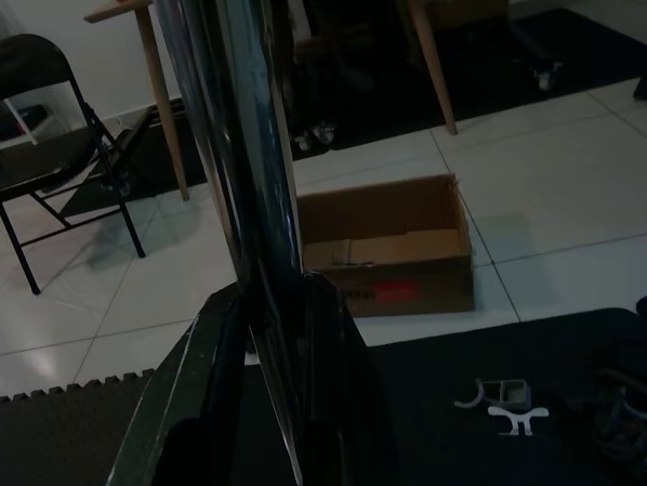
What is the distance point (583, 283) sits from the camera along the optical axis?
963mm

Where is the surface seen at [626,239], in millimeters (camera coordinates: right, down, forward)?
(700, -8, 1017)

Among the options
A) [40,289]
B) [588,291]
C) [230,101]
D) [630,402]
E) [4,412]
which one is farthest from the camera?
[40,289]

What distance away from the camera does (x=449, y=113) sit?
153.2 centimetres

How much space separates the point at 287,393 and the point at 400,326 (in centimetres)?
93.4

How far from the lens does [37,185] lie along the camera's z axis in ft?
4.275

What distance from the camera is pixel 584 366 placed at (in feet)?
2.710

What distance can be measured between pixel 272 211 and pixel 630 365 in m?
0.907

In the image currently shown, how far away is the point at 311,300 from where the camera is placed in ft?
0.304

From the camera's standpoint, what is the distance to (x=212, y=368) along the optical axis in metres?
0.074

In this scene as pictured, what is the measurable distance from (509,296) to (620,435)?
357 mm

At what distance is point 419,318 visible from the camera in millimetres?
1008

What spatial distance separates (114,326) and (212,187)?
1.346 metres

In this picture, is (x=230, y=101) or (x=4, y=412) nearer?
(x=230, y=101)

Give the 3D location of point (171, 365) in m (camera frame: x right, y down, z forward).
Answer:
(-0.026, 0.021, 0.075)

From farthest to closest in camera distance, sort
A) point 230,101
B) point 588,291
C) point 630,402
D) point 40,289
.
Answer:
point 40,289
point 588,291
point 630,402
point 230,101

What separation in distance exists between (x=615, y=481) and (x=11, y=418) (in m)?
1.300

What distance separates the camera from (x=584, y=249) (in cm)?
102.9

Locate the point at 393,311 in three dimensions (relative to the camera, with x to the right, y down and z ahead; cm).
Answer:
(16.1, 15.8, 101.8)

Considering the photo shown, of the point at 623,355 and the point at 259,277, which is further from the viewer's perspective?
the point at 623,355

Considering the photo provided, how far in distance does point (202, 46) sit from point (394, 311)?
38.56 inches

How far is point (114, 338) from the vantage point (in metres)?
1.233
